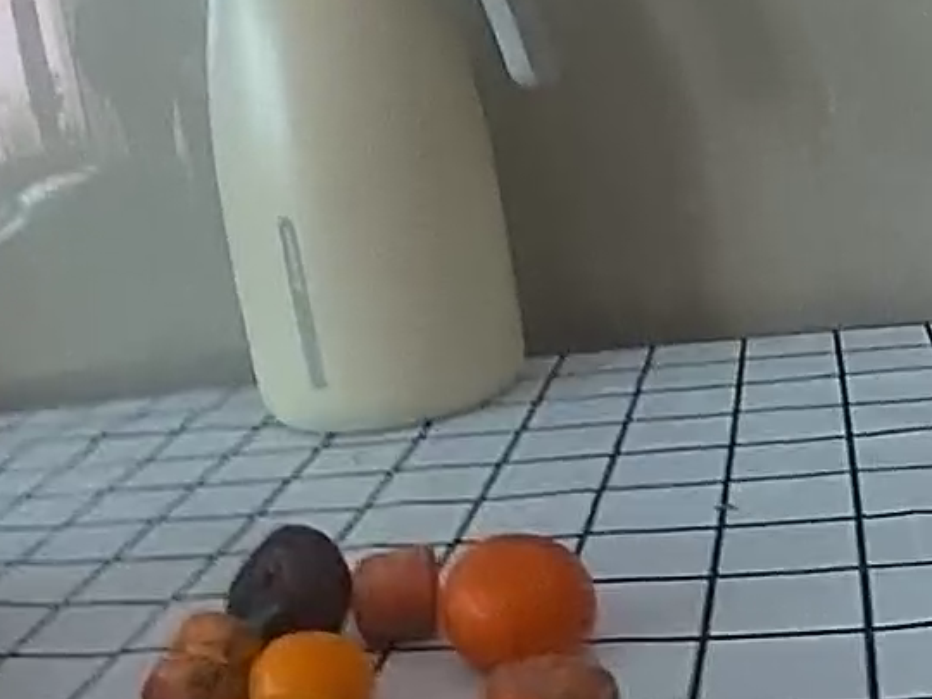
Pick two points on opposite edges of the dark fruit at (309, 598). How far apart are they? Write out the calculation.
Physical size ≈ 3.7 cm
Opposite edges: (252, 551), (341, 625)
Size in the image = √((341 − 252)² + (625 − 551)²) = 116 px
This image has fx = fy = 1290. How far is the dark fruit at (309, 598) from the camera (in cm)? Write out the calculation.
Distance = focal length × physical size ÷ size in the image = 1290 × 3.7 ÷ 116 = 41.1 cm
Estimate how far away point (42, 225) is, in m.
0.770
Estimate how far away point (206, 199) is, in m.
0.732
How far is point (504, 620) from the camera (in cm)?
34.9
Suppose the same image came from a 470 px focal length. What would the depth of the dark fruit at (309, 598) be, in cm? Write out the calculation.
Distance = focal length × physical size ÷ size in the image = 470 × 3.7 ÷ 116 = 15.0 cm
